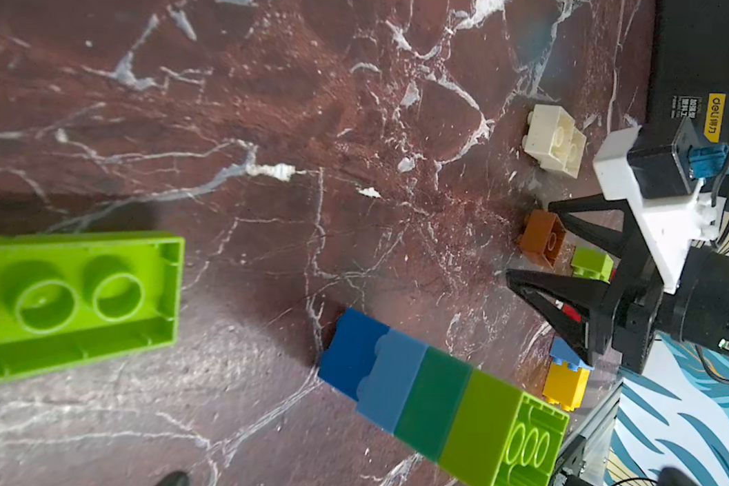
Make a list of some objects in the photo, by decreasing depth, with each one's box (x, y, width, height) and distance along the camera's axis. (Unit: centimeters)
1. white toy brick: [523, 105, 63, 73], 31.3 cm
2. blue toy brick: [319, 309, 71, 92], 20.2 cm
3. blue toy brick: [357, 329, 71, 105], 17.0 cm
4. green toy brick: [393, 347, 81, 115], 15.9 cm

